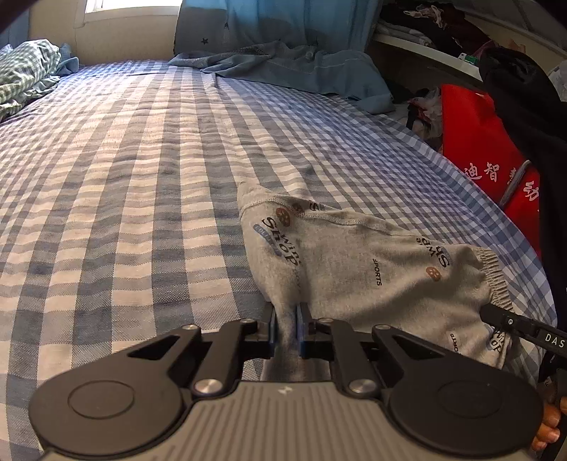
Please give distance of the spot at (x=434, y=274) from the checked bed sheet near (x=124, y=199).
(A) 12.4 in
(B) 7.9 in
A
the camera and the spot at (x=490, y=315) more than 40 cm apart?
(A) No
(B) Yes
A
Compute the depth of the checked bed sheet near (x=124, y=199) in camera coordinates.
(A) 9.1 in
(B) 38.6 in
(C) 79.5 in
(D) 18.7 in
A
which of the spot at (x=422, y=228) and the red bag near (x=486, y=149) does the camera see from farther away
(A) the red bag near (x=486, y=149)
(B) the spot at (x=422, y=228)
A
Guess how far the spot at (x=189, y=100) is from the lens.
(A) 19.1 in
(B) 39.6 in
A
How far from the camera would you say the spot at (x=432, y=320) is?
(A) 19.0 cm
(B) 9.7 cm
A
